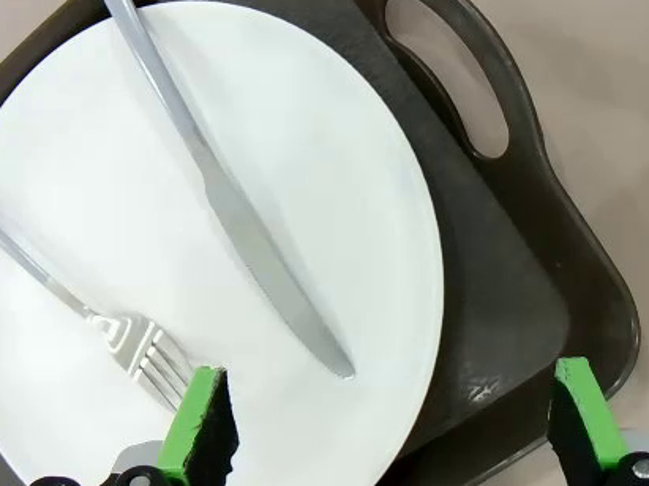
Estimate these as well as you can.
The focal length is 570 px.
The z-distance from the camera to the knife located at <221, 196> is 9.6 in.
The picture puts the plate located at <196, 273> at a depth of 9.8 in.
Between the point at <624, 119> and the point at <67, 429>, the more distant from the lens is the point at <67, 429>.
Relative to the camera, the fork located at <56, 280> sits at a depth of 10.2 in.
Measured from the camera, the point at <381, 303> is 8.8 in away.
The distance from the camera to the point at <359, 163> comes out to 9.0 in.
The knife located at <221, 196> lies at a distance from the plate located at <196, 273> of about 1.4 in.
